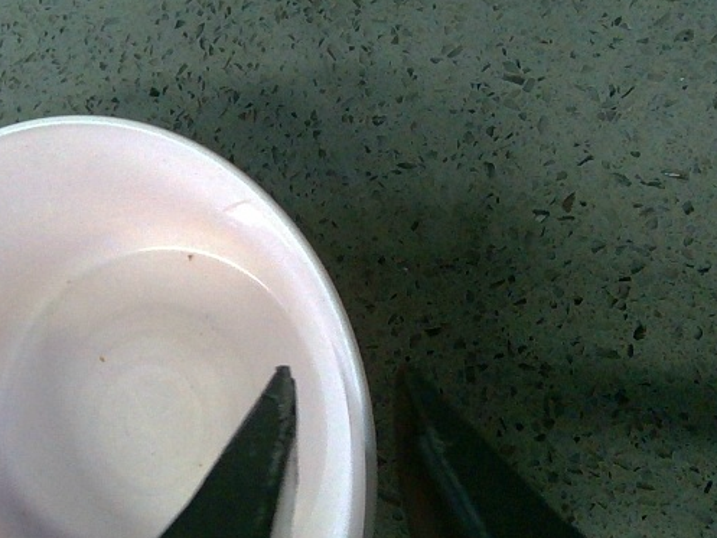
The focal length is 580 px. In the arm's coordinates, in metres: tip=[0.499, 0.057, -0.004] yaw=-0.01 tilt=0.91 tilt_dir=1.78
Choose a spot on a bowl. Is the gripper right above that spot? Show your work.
Bowl: at (9, 333)
Spot straight below the gripper: (341, 380)
Gap right in the picture ≈ -0.086 m
Gap up in the picture ≈ 0.015 m
Picture right, in the arm's axes = (cos(yaw), sin(yaw)) = (cos(-0.01), sin(-0.01)) = (1.000, -0.010)
Picture up, in the arm's axes = (-sin(yaw), cos(yaw)) = (0.010, 1.000)
Move = gap right × picture right + gap up × picture up = -0.086 × (1.000, -0.010) + 0.015 × (0.010, 1.000) = (-0.086, 0.016) m
New position = tip + move = (0.499, 0.057) + (-0.086, 0.016) = (0.413, 0.073) m
Length of the move = √((-0.086)² + 0.016²) = 0.087 m
Lined up (within 0.02 m)? 0.087 ≥ 0.02, so no
